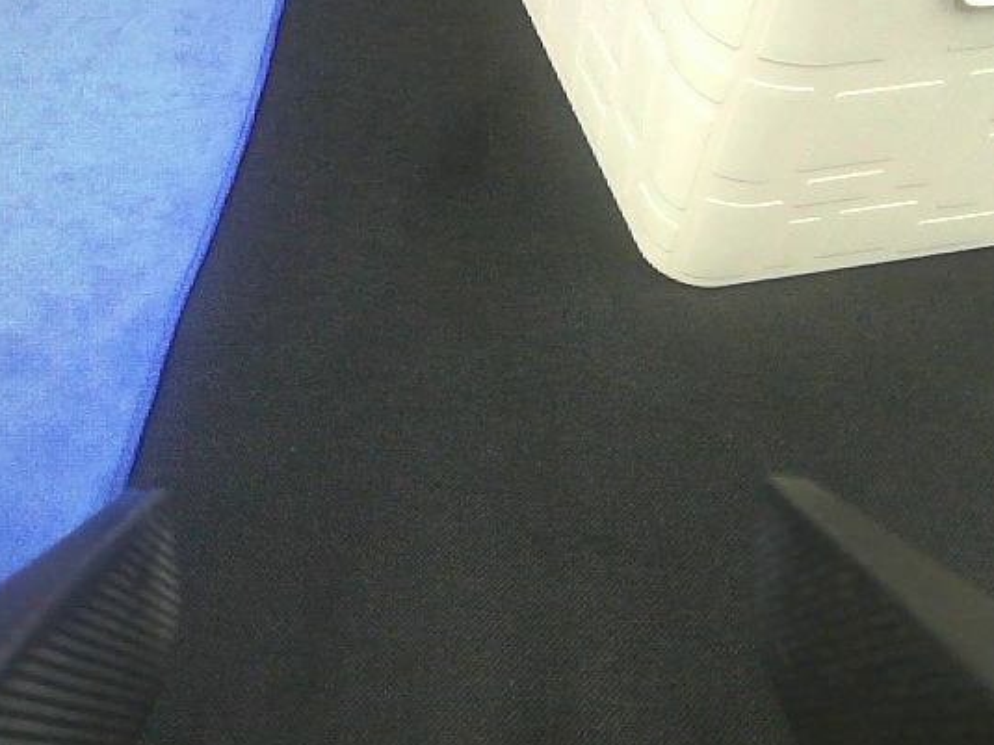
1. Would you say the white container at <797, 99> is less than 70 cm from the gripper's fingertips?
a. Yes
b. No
a. Yes
